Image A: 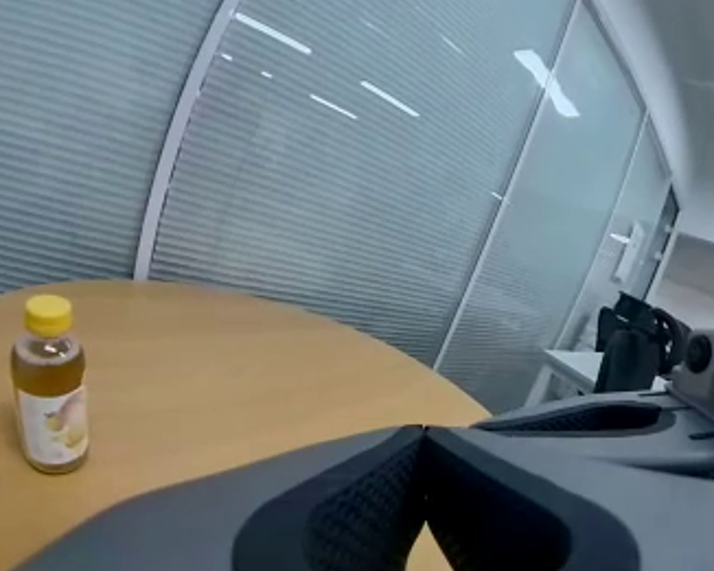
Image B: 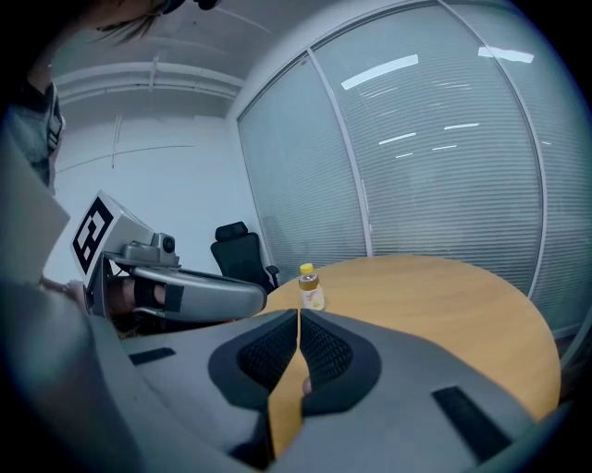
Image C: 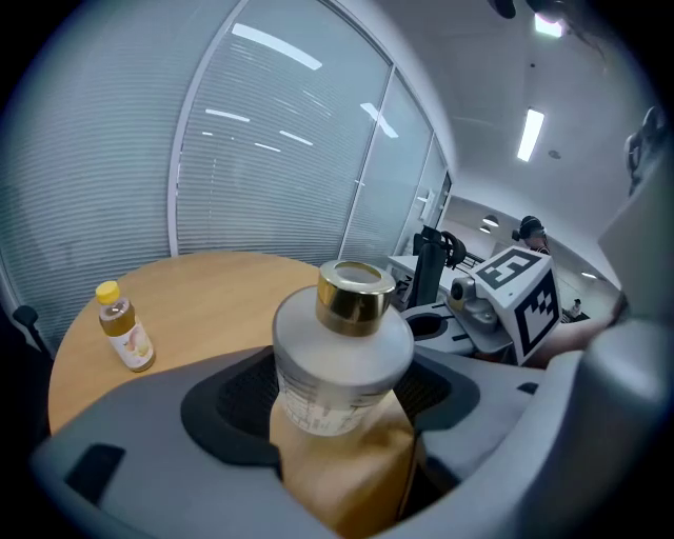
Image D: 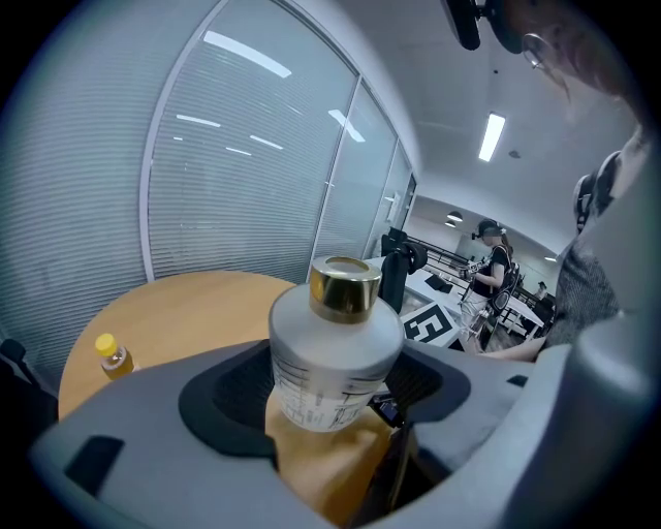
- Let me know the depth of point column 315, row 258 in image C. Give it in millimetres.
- I'd estimate 1156 mm.
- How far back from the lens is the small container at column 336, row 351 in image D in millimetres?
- It's 54 mm away.
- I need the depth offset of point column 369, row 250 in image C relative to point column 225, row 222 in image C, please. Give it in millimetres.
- By about 943 mm.
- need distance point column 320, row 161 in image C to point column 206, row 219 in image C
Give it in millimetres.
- Just about 673 mm.
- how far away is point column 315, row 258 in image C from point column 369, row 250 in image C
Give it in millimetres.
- Around 668 mm.
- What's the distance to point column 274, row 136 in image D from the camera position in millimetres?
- Somewhere near 659 mm.
